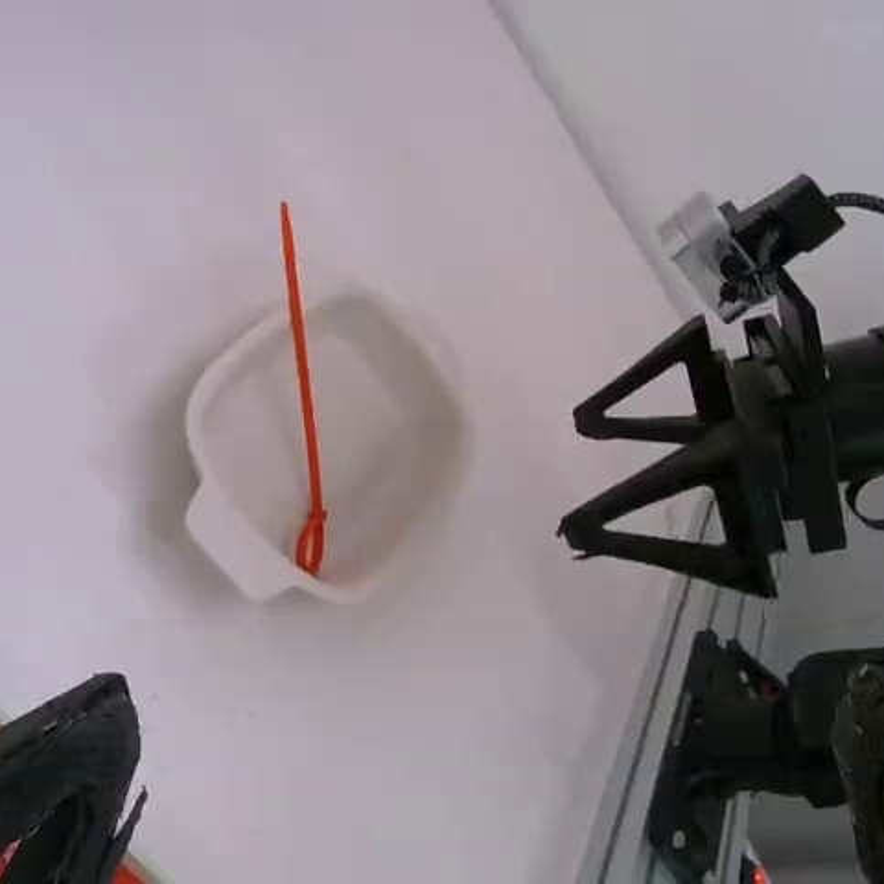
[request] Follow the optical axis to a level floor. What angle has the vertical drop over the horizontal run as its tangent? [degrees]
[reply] 40 degrees
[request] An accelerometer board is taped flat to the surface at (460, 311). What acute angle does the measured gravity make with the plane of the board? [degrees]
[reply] 90 degrees
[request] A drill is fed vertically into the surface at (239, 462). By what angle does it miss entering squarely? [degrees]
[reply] 1 degree
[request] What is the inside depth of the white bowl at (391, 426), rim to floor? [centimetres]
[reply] 3.9cm
